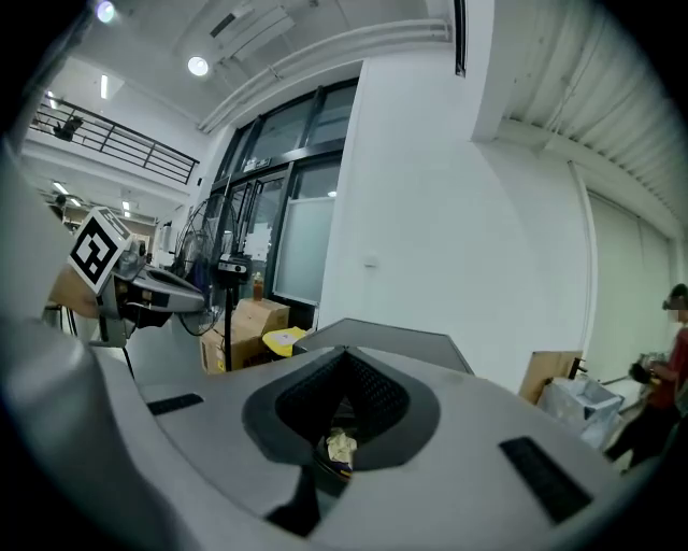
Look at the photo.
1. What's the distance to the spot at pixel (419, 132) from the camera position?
115.5 cm
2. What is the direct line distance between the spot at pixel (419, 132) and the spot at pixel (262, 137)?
358.9 cm
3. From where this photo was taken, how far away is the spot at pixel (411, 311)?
109.0 cm
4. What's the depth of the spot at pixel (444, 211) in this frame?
105.6 cm
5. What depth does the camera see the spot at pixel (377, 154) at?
128.9 cm
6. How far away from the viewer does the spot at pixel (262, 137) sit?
289.3 cm
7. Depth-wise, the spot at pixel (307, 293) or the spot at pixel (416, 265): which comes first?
The spot at pixel (416, 265)
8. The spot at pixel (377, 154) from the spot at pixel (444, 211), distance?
78.9 cm
